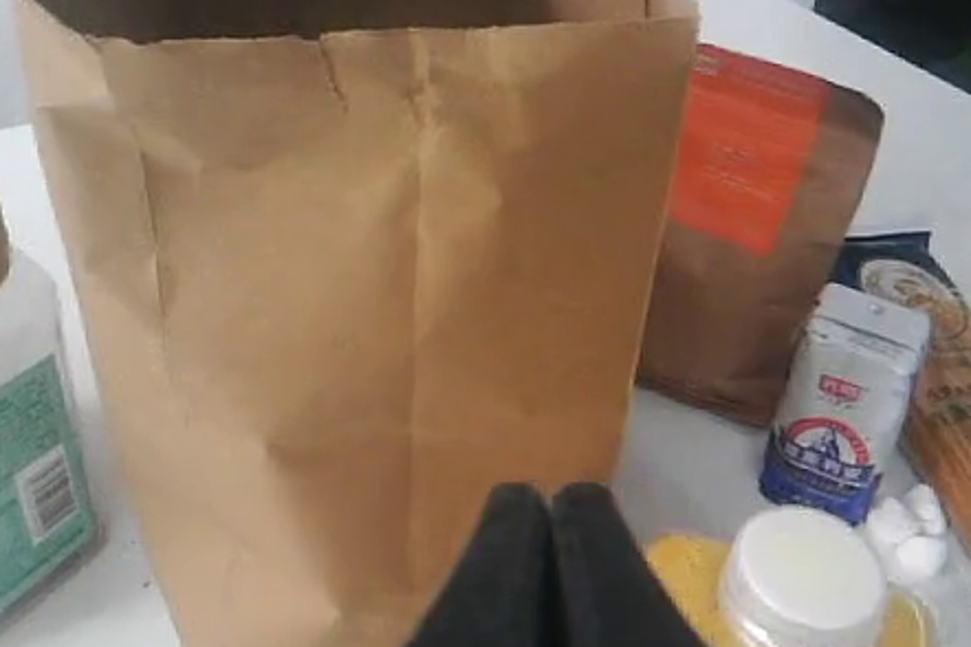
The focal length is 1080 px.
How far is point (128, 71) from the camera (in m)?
0.244
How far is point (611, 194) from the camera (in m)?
0.289
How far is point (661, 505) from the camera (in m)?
0.500
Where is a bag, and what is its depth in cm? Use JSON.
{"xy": [355, 86], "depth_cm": 25.2}
